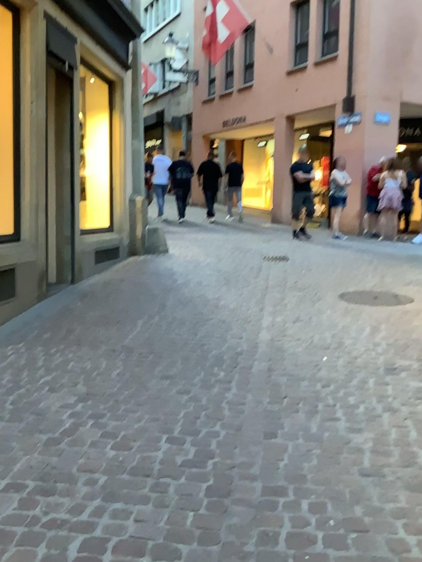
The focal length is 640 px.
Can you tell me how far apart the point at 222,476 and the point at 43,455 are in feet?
2.53

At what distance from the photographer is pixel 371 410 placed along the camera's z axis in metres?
3.25

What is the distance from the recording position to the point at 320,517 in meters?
2.26

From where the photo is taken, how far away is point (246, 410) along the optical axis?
3279 mm

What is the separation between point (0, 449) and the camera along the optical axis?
9.02 ft

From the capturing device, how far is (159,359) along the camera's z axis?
409 cm

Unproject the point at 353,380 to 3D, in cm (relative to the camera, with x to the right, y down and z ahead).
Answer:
(82, 58, 370)

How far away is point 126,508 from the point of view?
231 centimetres

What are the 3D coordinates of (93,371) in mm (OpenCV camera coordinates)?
(-703, 543, 3813)

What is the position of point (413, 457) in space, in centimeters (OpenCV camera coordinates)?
(86, 75, 272)

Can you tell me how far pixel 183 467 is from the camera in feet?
8.69

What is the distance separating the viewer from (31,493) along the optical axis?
2.39 m

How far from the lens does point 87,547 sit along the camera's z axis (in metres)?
2.07
